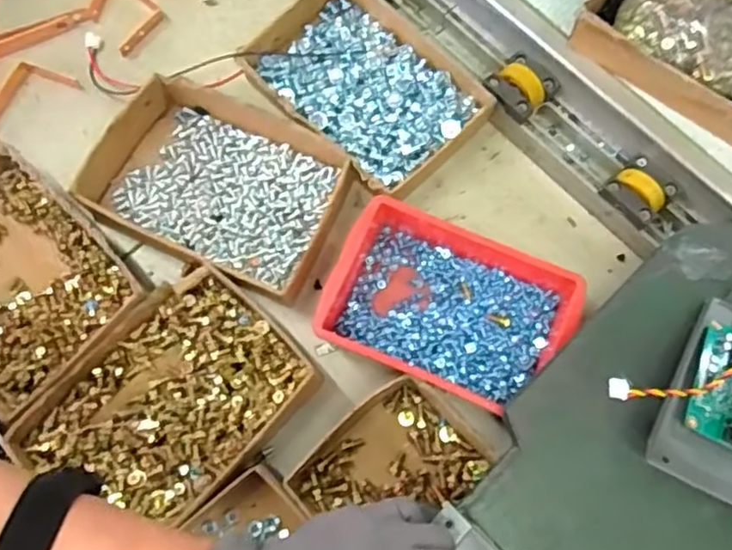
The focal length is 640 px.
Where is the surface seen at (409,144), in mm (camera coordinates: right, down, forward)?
(41, -122, 588)

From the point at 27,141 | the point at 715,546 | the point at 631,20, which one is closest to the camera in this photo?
the point at 715,546

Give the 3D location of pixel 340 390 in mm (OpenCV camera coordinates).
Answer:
(-22, 101, 564)

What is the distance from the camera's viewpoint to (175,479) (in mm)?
510

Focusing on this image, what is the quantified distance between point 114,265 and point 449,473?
13.39 inches

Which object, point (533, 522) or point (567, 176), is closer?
point (533, 522)

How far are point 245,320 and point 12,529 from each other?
0.276 m

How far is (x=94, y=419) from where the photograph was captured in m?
0.531

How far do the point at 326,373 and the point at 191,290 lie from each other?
0.138 metres

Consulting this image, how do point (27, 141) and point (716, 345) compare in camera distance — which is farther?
point (27, 141)

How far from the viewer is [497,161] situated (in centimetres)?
61.8

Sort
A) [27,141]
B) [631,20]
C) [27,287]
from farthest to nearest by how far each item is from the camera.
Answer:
[27,141] > [27,287] > [631,20]

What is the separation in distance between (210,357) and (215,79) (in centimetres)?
28.7

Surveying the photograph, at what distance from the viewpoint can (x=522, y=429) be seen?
46.3 centimetres

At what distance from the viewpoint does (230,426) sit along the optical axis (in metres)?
0.521

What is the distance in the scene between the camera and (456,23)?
2.056 feet

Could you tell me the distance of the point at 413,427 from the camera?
1.782 feet

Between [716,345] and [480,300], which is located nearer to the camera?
[716,345]

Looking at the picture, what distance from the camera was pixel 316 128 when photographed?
588mm

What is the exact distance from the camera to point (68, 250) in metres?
0.586

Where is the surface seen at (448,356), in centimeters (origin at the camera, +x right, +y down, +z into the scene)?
(7.2, 7.0, 54.9)

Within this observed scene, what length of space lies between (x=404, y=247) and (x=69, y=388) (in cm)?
30.3

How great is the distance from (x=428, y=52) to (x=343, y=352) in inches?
11.99
